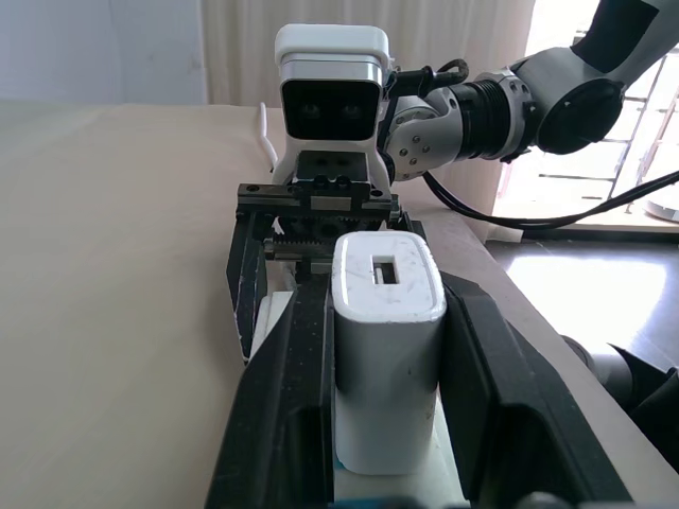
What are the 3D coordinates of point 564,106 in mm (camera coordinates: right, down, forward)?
(151, -101, 279)

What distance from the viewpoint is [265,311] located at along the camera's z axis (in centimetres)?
15.0

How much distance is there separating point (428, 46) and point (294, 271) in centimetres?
124.0

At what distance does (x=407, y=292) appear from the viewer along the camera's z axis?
8.2 cm

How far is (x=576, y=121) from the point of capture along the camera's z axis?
0.285m

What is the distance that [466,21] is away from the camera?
4.009 ft

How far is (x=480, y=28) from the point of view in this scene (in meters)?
1.237

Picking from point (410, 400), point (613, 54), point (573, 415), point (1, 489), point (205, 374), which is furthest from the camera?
point (613, 54)

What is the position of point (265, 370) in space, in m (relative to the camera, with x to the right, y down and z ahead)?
(-0.011, 0.018, 0.064)

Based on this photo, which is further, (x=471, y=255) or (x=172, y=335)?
(x=471, y=255)

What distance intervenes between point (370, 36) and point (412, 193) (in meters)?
0.207

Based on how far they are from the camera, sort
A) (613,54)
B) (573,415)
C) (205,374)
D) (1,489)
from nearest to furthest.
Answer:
(573,415)
(1,489)
(205,374)
(613,54)

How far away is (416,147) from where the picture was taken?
0.282m

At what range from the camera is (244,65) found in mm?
1267

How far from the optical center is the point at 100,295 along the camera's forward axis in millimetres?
218

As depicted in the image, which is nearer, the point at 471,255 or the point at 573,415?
the point at 573,415

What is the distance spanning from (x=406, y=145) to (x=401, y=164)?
0.051 ft

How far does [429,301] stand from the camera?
0.080m

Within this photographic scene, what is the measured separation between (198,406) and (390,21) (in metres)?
1.288

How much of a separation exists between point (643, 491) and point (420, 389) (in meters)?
0.107

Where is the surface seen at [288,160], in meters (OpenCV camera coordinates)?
(-0.026, -0.048, 0.212)

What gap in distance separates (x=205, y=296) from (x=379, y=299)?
16.5 cm

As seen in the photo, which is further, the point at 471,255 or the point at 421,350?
the point at 471,255
